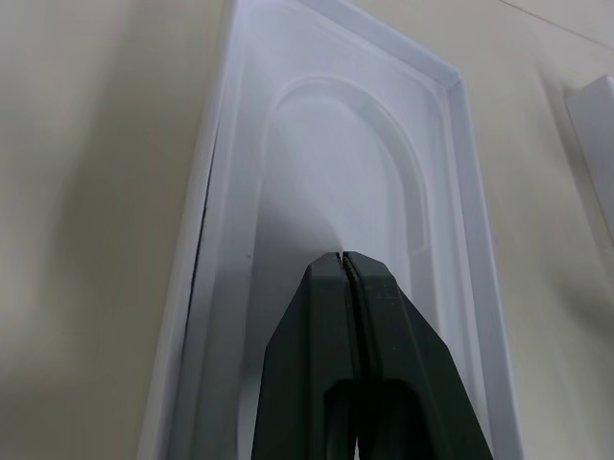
Query: Give me the range from the camera to pixel column 64, row 63.
a) 12.9 cm
b) 8.5 cm
c) 5.6 cm
Result: b) 8.5 cm
Query: What is the depth value of pixel column 210, row 381?
a) 4.1 cm
b) 7.4 cm
Result: b) 7.4 cm
Query: Pixel column 19, row 291 or pixel column 279, row 139, which one's closer?
a) pixel column 19, row 291
b) pixel column 279, row 139
Result: a) pixel column 19, row 291
Query: Distance between pixel column 210, row 381 and pixel column 279, row 139 please
a) 4.0 cm
b) 6.7 cm
c) 11.1 cm
Result: b) 6.7 cm
Query: Calculate the distance from pixel column 247, row 369 to pixel column 64, row 63.
a) 8.1 cm
b) 4.6 cm
Result: a) 8.1 cm
Query: What's the distance from my viewpoint to pixel column 487, row 323?
a) 12.1 cm
b) 6.4 cm
Result: a) 12.1 cm
Query: Pixel column 17, row 240 from pixel column 19, row 291, distance? Give it in centimeters.
Result: 1.0 cm
Query: How far back from the lens is pixel column 247, row 369?
a) 2.0 cm
b) 1.0 cm
c) 4.0 cm
d) 7.9 cm
Result: d) 7.9 cm
